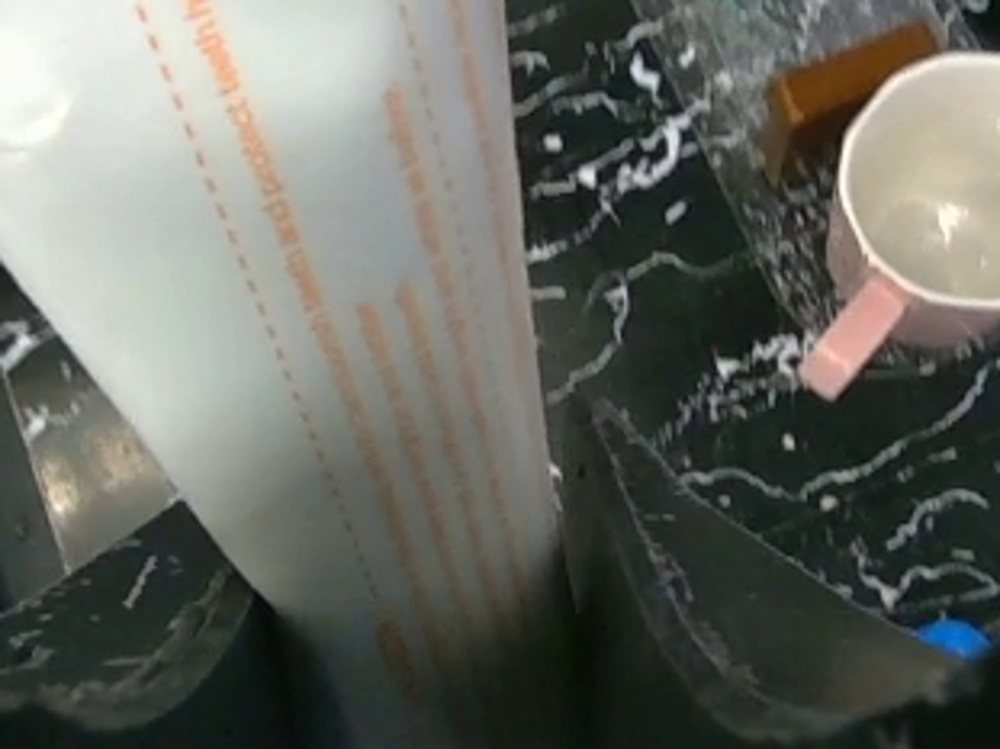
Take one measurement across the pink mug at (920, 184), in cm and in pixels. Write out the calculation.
Real size ≈ 8.1 cm
Opposite edges: (876, 96), (992, 328)
Size in the image = √((992 - 876)² + (328 - 96)²) = 259 px
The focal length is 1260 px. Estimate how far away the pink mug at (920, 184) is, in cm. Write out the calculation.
Distance = focal length × real size / size in the image = 1260 × 8.1 / 259 = 39.4 cm
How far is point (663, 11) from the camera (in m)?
0.540
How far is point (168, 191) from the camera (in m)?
0.071
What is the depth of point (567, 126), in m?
0.534
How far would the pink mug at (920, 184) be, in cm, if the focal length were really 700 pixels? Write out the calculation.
Distance = focal length × real size / size in the image = 700 × 8.1 / 259 = 21.9 cm
